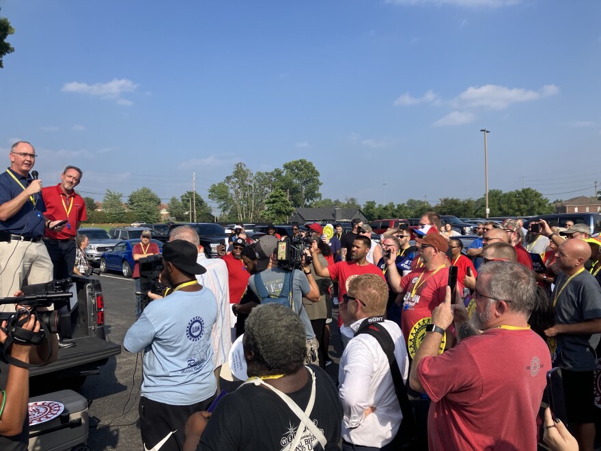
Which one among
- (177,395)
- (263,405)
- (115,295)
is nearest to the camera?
(263,405)

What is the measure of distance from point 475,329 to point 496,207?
5664 centimetres

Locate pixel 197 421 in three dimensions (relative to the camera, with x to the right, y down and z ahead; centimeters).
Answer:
(-49, 93, 201)

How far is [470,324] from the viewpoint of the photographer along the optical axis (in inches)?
97.7

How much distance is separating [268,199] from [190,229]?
188 feet

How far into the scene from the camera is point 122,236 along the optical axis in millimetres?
19516

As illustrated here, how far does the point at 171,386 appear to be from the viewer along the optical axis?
277 cm

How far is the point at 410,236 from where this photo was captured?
7.60m

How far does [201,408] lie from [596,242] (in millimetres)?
4223

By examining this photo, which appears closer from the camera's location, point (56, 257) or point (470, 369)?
point (470, 369)

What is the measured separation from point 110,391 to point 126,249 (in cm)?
1200

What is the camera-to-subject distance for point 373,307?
2717mm

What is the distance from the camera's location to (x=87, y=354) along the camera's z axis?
4301 millimetres

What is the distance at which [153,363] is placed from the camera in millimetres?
2785

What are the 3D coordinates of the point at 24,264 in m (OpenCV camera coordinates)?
(-2.71, 0.39, 4.18)

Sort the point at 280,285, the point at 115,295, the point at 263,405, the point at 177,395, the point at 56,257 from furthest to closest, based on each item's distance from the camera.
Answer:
the point at 115,295 → the point at 56,257 → the point at 280,285 → the point at 177,395 → the point at 263,405

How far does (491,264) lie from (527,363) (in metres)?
0.51

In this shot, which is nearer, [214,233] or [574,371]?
[574,371]

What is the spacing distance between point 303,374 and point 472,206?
51.5 meters

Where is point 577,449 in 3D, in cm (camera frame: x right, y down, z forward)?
(110, 89, 168)

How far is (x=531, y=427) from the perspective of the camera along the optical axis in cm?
200

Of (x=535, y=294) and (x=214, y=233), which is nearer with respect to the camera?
(x=535, y=294)

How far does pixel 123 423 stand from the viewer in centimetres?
445
